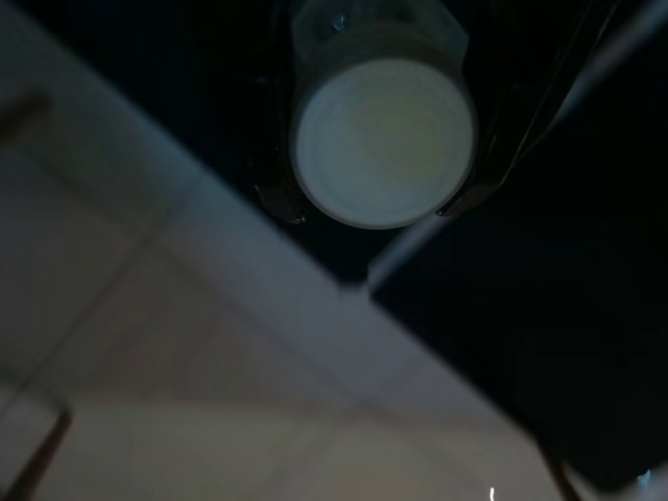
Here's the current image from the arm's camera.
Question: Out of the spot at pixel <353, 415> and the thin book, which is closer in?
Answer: Not found.

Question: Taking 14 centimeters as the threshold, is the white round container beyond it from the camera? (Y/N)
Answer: N.

